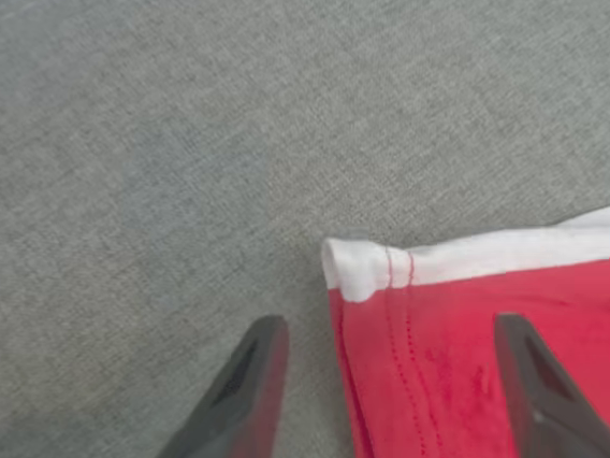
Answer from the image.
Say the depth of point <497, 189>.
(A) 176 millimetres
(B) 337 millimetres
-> A
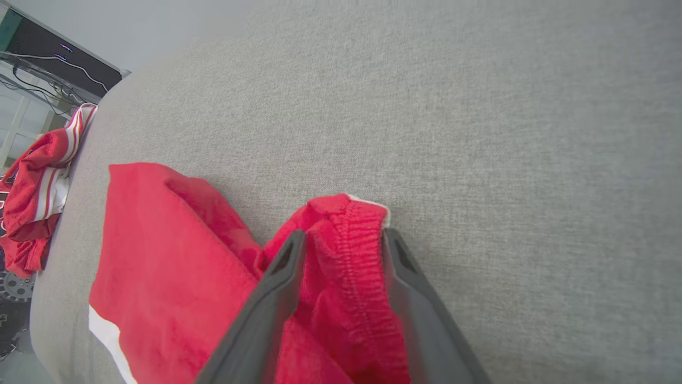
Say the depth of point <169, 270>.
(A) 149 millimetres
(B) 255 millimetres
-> A
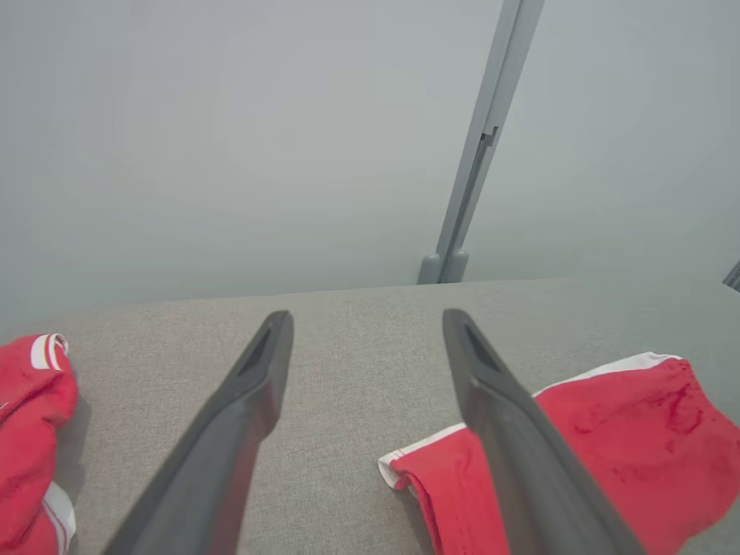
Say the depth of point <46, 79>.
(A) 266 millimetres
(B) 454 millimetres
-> B
